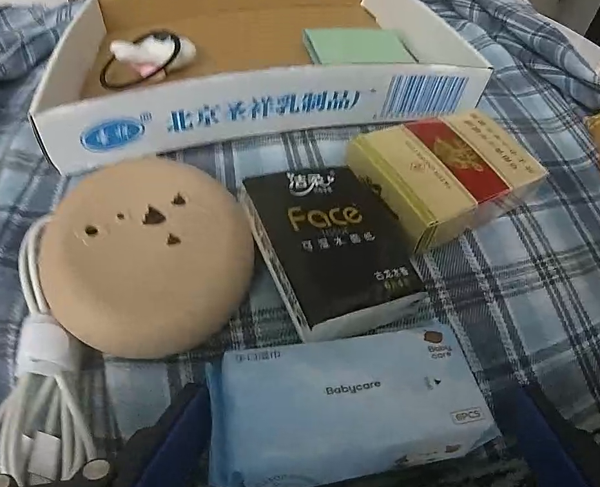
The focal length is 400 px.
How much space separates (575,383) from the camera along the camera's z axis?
0.415ft

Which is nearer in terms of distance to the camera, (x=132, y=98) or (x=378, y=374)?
(x=378, y=374)

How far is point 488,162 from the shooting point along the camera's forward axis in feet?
0.54

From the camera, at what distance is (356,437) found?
0.292 ft

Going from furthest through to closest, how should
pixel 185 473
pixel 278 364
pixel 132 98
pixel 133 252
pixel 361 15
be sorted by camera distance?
pixel 361 15 > pixel 132 98 > pixel 133 252 > pixel 278 364 > pixel 185 473

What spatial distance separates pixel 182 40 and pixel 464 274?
0.683 ft

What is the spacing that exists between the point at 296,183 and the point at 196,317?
0.06 meters

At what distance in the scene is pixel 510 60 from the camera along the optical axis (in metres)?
0.27

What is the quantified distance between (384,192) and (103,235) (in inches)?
4.25

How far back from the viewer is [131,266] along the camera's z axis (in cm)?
12.4

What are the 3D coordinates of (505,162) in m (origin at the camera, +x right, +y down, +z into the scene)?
(0.095, -0.040, 0.166)

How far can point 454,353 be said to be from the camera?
110 millimetres

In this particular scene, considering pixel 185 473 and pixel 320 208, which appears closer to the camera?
pixel 185 473

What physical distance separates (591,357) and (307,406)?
0.13 m

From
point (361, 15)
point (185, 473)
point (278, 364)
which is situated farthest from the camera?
point (361, 15)

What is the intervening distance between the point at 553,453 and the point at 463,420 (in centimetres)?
2.8

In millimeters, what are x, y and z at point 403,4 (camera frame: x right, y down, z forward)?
(71, -185, 256)

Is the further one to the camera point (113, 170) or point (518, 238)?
point (518, 238)

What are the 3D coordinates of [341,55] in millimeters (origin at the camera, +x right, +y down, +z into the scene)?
(23, -123, 237)

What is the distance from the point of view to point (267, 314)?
142mm

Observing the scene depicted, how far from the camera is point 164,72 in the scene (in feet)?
0.73

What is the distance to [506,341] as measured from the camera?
138 millimetres

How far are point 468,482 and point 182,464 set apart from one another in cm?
7.7
